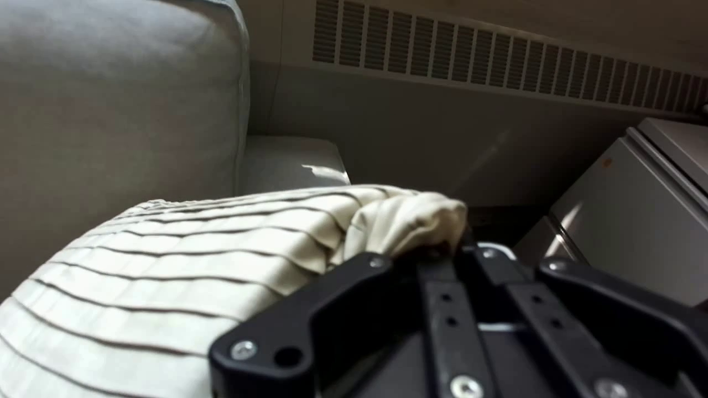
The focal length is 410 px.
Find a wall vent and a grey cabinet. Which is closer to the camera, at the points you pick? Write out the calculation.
Wall vent: pixel (442, 50), depth ≈ 81.6 cm
Grey cabinet: pixel (636, 210), depth ≈ 95.1 cm
Depths: 81.6 < 95.1
Closer to the camera: wall vent
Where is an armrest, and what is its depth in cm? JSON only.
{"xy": [293, 157], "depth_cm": 75.3}
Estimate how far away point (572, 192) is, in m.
1.097
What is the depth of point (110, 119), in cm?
40.4
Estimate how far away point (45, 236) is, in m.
0.414
